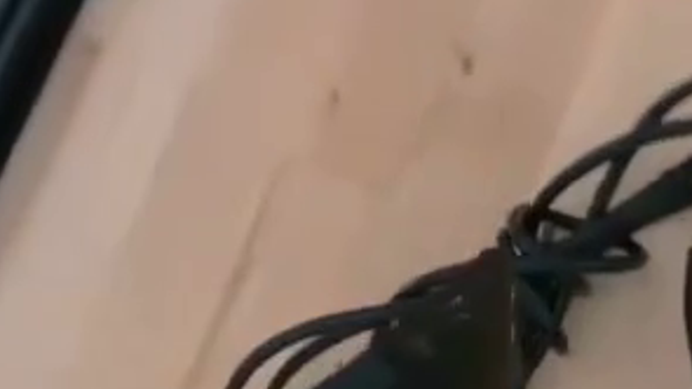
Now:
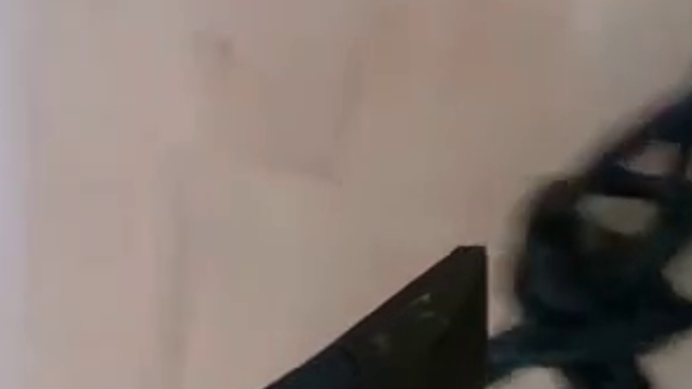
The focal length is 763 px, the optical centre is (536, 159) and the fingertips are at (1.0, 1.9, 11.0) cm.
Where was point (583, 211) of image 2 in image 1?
[539, 231]
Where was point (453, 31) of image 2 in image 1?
[484, 116]
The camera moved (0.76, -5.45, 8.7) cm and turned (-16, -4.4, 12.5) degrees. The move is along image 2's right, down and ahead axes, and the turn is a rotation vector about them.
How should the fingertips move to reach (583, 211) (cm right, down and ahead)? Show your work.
Match in image 1: (539, 231)
Lens distortion: small
With the camera's turn undone = (539, 231) rotated by (16, 4.4, -12.5) degrees = (590, 9)
Parallax in y = 9 - 211 = -202 px
Pixels from centre = 9 - 159 = -150 px
Depth = (focal length × move down - pixels from centre × move ahead) / parallax = (763 × (-5.45) - (-150) × 8.7) / (-202) = (-4158.35 - (-1305)) / (-202) = -2853.35 / (-202) = 14.1 cm
Right of the camera = (x - centre x) × depth / focal length = (583 - 536) × 14.1 / 763 = 0.9 cm
Down from the camera = (y - centre y) × depth / focal length = (211 - 159) × 14.1 / 763 = 1.0 cm
Offset = (right, down, depth) - fingertips = (0.9, 1.0, 14.1) - (1.0, 1.9, 11.0) = (-0.1, -0.9, 3.1) cm
Between the fingers? no
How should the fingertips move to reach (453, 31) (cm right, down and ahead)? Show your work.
Match in image 1: (484, 116)
Lens distortion: small
With the camera's turn undone = (484, 116) rotated by (16, 4.4, -12.5) degrees = (509, -98)
Parallax in y = -98 - 31 = -129 px
Pixels from centre = -98 - 159 = -257 px
Depth = (focal length × move down - pixels from centre × move ahead) / parallax = (763 × (-5.45) - (-257) × 8.7) / (-129) = (-4158.35 - (-2235.9)) / (-129) = -1922.45 / (-129) = 14.9 cm
Right of the camera = (x - centre x) × depth / focal length = (453 - 536) × 14.9 / 763 = -1.6 cm
Down from the camera = (y - centre y) × depth / focal length = (31 - 159) × 14.9 / 763 = -2.5 cm
Offset = (right, down, depth) - fingertips = (-1.6, -2.5, 14.9) - (1.0, 1.9, 11.0) = (-2.6, -4.4, 3.9) cm
Between the fingers? no
